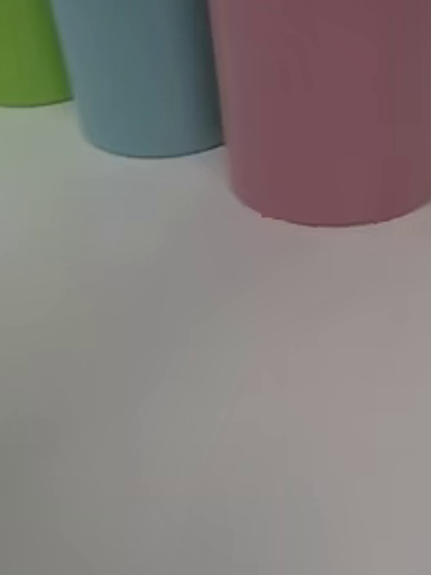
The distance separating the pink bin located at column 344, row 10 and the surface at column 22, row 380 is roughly 26.1 cm.
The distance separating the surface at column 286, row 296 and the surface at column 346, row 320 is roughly 4.1 cm.
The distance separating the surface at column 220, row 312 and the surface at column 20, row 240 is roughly 16.3 cm.
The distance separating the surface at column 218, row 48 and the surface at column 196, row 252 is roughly 12.6 cm.
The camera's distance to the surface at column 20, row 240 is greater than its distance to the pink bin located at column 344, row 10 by 10.5 cm.
